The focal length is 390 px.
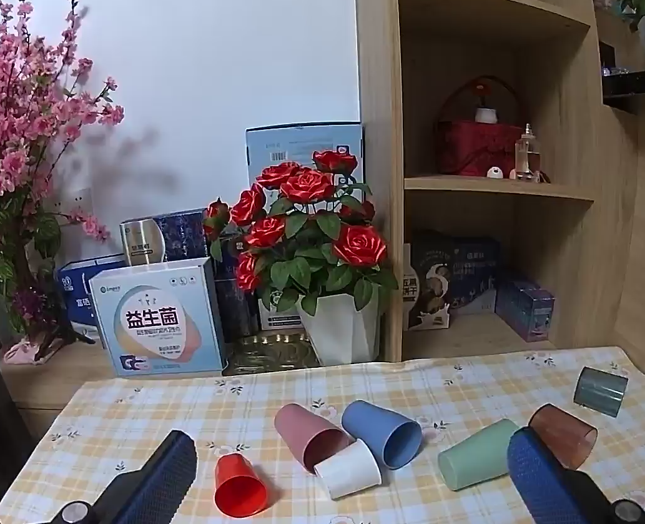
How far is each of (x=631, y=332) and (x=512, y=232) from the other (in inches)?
17.49

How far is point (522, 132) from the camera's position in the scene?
77.9 cm

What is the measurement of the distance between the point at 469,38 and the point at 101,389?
1159mm

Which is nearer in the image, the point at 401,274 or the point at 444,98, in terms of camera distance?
the point at 401,274

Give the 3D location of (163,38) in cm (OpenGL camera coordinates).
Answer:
(-43.7, 62.5, -85.8)

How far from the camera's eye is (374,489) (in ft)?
1.372

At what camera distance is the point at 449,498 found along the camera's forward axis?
387 millimetres

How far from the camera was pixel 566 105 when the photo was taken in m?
0.670

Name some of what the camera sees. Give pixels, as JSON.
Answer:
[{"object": "red cup", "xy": [240, 484]}]

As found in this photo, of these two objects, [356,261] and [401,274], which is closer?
[356,261]

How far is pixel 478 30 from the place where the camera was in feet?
2.380

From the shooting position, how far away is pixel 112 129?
0.920 meters

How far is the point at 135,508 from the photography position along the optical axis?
0.222 ft

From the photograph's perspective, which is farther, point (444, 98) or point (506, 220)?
point (506, 220)

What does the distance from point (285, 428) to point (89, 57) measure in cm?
111.5

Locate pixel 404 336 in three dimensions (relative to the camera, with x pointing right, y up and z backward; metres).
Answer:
(0.196, -0.176, -0.886)

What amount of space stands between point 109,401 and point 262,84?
31.89 inches

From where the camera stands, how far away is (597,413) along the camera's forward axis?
0.496 metres
